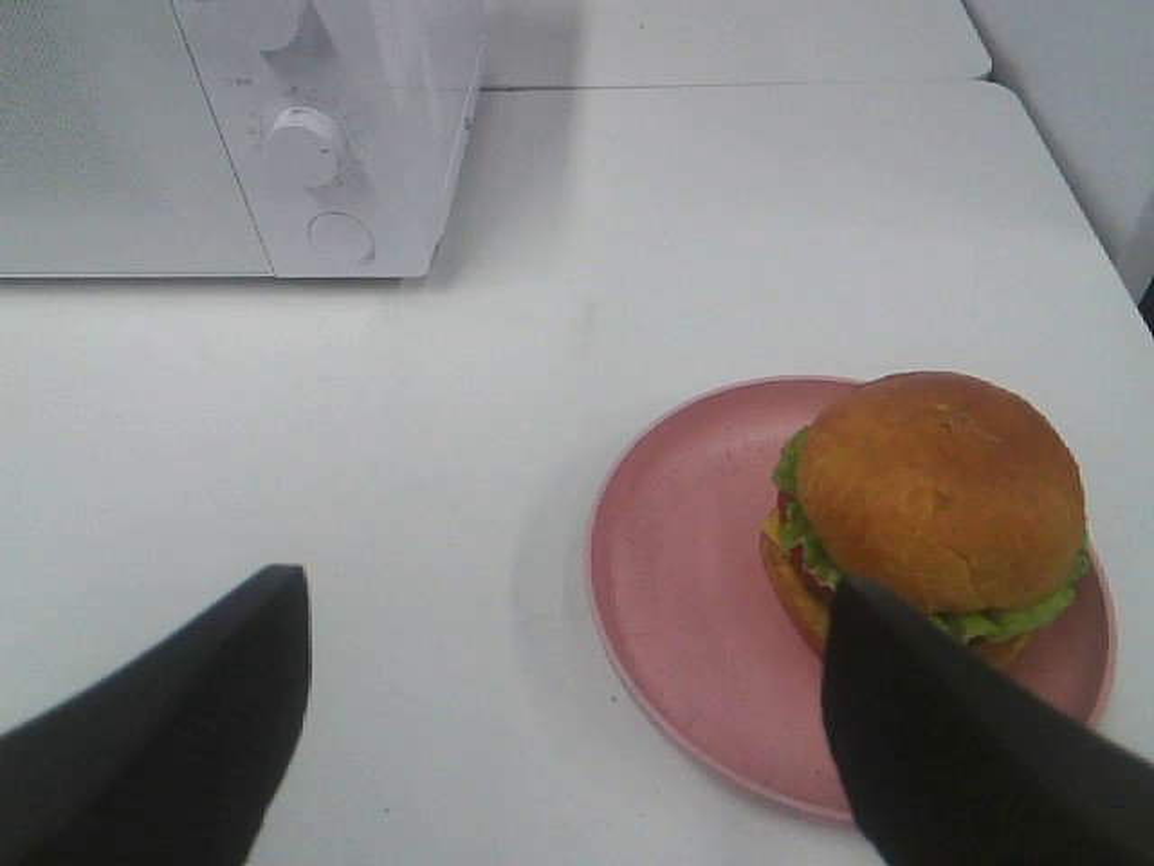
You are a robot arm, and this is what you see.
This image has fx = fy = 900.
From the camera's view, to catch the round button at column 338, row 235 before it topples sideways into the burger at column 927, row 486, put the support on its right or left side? Right.
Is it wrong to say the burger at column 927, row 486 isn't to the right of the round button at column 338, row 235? Yes.
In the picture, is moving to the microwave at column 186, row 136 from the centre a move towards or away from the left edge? Towards.
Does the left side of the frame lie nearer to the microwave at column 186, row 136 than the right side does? Yes.
